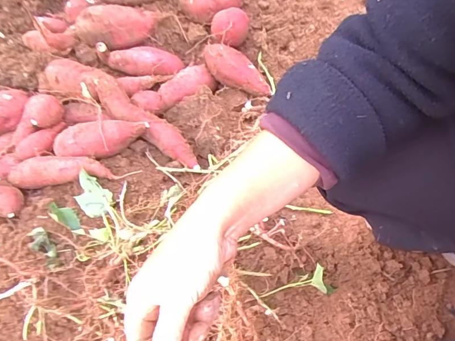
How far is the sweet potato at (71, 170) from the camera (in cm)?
66.5
